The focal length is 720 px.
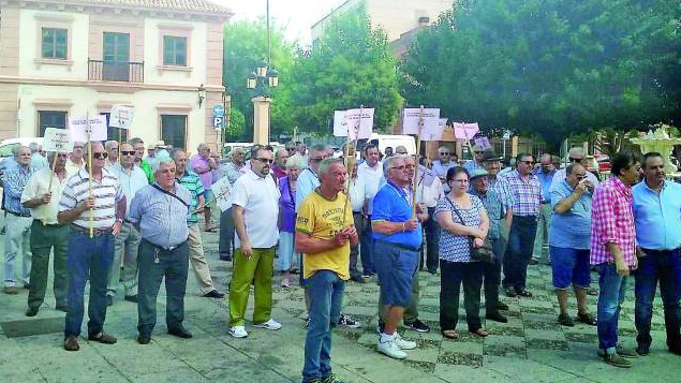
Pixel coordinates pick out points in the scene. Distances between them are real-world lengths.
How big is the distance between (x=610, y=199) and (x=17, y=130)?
29.2m

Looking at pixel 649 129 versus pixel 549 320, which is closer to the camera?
pixel 549 320

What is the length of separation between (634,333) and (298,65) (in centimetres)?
3369

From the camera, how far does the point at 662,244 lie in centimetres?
629

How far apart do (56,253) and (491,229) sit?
15.6 ft

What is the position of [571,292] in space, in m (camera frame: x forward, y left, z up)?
(9.28, -2.91, -1.27)

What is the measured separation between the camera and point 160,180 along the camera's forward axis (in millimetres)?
6536

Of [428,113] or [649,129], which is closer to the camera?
[428,113]

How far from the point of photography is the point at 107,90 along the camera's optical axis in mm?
31416

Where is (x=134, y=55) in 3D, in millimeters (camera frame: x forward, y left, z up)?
(31532, 9092, 6013)

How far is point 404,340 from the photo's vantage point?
21.7ft

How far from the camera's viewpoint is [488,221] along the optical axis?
700 cm

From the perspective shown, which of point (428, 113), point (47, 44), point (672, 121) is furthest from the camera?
point (47, 44)

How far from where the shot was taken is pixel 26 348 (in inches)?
245

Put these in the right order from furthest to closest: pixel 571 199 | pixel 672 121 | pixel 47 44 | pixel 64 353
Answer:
pixel 47 44 > pixel 672 121 > pixel 571 199 > pixel 64 353

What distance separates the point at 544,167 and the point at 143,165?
6948mm

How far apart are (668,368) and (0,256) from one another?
9292 mm

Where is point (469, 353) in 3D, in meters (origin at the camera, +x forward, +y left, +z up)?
(6.42, -1.13, -1.42)

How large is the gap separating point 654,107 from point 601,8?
3602 millimetres

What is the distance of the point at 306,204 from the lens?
17.6ft

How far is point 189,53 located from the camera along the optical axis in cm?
3243

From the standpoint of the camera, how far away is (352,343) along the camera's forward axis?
6.70 m

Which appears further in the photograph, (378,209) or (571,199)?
(571,199)
